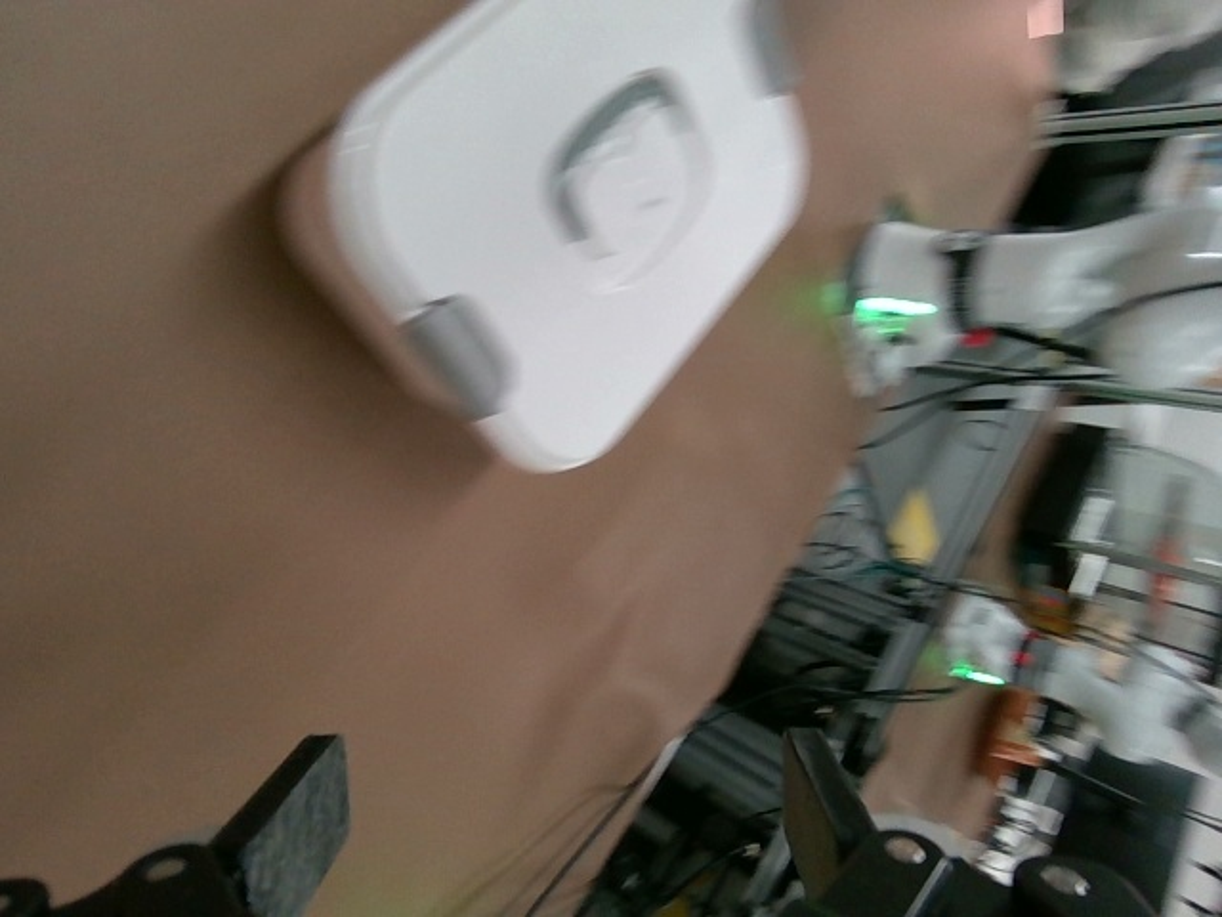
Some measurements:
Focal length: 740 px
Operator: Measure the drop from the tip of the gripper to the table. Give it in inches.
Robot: 14.9
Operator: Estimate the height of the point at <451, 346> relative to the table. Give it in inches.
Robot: 6.0
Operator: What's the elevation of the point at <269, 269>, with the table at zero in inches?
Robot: 0.0
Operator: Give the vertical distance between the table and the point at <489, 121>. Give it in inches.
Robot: 6.2
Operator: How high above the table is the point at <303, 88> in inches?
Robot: 0.0
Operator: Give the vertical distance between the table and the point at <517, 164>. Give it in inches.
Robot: 6.2
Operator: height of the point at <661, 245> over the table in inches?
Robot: 6.3
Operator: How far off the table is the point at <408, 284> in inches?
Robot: 6.0
